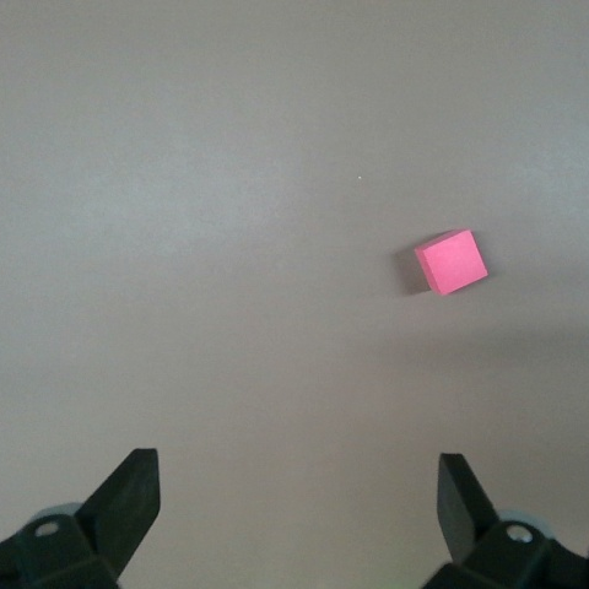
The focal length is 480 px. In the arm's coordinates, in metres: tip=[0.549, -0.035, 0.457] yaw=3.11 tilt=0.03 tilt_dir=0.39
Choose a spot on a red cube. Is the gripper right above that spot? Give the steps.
Red cube: at (450, 260)
Spot straight below the gripper: (330, 312)
Error right in the picture ~ 0.143 m
Error up in the picture ~ 0.066 m
Picture right, in the arm's axes = (cos(yaw), sin(yaw)) = (cos(3.11), sin(3.11)) = (-1.000, 0.032)
Picture up, in the arm's axes = (-sin(yaw), cos(yaw)) = (-0.032, -1.000)
Move = error right * picture right + error up * picture up = 0.143 * (-1.000, 0.032) + 0.066 * (-0.032, -1.000) = (-0.145, -0.061) m
Goal = tip + move = (0.549, -0.035) + (-0.145, -0.061) = (0.404, -0.096) m
Distance to move = sqrt((-0.145)**2 + (-0.061)**2) = 0.157 m
Lined up (within 0.02 m)? 0.157 >= 0.02, so no
